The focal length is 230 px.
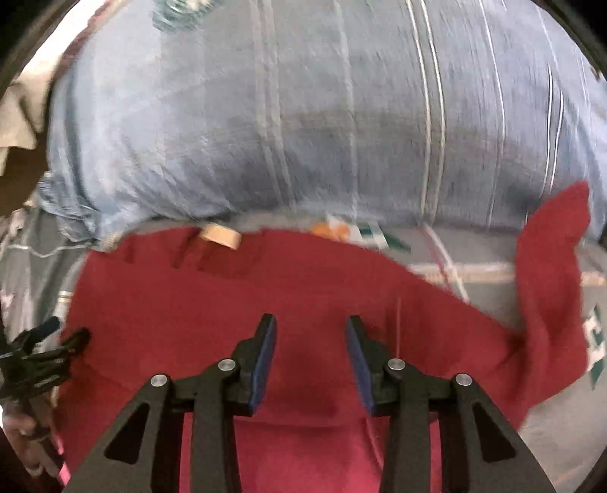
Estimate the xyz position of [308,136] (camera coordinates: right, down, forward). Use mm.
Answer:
(3, -116, 204)

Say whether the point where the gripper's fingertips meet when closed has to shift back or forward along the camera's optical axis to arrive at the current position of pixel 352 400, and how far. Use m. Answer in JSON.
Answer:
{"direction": "back", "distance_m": 0.021}

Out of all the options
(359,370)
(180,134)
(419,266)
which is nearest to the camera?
(359,370)

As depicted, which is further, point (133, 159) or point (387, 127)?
point (133, 159)

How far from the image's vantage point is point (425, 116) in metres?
0.168

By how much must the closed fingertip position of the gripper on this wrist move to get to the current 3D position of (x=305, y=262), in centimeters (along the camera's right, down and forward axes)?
(0.0, -3.1, 6.5)

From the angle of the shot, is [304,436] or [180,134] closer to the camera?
[304,436]

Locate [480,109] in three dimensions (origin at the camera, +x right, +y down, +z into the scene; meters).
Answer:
(0.171, -0.143, 0.143)

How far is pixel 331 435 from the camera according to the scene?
0.316ft

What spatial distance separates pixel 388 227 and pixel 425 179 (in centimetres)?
6.4

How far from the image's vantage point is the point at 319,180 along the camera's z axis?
230 millimetres

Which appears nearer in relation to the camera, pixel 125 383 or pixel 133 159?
pixel 125 383

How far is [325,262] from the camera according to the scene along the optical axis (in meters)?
0.190

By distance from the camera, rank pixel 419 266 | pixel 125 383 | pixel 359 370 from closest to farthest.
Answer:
1. pixel 359 370
2. pixel 125 383
3. pixel 419 266

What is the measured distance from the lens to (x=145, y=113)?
205 millimetres

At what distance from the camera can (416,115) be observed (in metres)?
0.170

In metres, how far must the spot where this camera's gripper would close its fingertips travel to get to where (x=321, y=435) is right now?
0.067

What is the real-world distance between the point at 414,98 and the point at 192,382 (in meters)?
0.255

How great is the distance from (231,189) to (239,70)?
0.138 m

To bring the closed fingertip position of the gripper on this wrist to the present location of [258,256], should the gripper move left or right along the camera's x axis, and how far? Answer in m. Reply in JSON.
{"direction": "left", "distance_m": 0.043}

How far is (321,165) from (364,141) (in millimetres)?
49

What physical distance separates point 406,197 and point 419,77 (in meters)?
0.126

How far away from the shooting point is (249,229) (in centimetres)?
25.2

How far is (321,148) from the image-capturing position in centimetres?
20.8

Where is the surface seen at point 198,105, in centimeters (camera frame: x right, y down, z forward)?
(-11.8, -16.7, 19.9)

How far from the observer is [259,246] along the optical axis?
0.217m

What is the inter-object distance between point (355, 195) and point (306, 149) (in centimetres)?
6.7
